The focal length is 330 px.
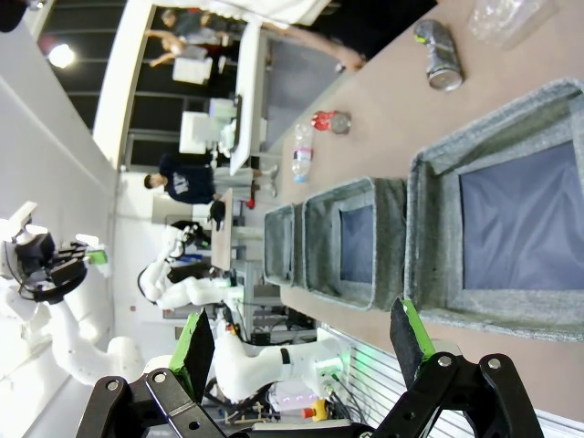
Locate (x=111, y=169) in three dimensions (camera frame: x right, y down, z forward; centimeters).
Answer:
(-316.7, -104.6, 525.5)

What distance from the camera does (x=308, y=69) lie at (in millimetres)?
3428

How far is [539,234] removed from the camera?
298mm

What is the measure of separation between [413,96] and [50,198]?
3417 mm

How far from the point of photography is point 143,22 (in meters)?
4.621

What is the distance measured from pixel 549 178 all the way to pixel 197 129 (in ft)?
12.546

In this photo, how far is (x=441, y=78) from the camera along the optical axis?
1.360 ft

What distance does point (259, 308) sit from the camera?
2.387 m

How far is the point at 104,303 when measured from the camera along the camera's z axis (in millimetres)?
4674

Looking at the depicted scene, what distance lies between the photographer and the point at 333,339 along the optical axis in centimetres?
105.3

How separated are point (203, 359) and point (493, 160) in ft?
1.295

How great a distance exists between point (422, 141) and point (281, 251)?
682 millimetres

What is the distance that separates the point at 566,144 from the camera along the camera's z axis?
0.845ft

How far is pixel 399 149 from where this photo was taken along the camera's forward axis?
0.570 meters

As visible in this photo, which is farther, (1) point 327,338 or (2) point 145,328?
(2) point 145,328

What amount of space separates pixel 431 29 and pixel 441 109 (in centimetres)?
12.8

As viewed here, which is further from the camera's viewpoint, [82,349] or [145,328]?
[145,328]

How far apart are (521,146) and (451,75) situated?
0.518 feet

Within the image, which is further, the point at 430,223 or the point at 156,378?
the point at 430,223

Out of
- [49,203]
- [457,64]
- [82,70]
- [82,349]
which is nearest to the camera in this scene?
[457,64]

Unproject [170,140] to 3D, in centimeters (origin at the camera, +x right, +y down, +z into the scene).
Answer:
(-223.2, -163.2, 574.8)

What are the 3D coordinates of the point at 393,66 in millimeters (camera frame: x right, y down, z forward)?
(200, -316, 576)

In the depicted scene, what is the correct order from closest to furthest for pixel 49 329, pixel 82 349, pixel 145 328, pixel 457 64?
pixel 457 64, pixel 82 349, pixel 49 329, pixel 145 328
